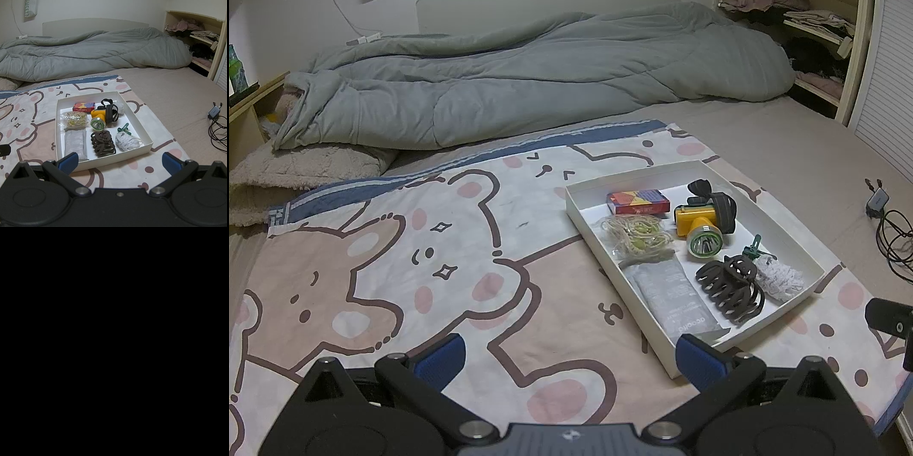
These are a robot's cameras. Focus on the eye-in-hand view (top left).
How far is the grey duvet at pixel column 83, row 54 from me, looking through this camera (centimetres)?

It's roughly 84.0 cm from the lens.

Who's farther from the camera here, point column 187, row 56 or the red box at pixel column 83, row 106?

Point column 187, row 56 is the farther one.

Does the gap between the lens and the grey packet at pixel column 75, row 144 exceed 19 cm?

Yes

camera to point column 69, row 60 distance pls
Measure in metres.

0.812 m.

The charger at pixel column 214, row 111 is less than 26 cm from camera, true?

No

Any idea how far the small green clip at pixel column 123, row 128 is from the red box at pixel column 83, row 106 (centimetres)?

Roughly 18.8 cm.

